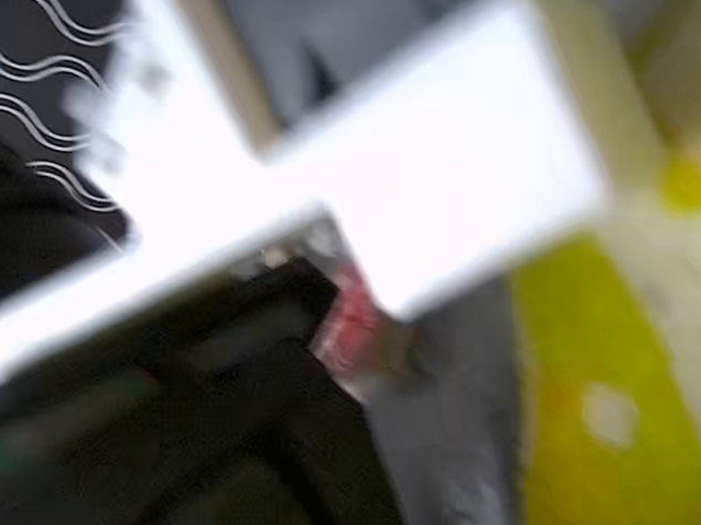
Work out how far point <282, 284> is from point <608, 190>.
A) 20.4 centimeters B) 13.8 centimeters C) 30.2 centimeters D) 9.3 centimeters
D
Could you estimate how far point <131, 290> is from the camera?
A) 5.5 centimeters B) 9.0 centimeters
B
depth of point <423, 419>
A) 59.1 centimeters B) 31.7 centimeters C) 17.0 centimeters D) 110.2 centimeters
C
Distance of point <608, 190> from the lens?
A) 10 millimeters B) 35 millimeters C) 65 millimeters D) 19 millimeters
C
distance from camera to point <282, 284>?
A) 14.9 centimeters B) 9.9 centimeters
A
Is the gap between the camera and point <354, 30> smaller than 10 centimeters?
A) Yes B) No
A
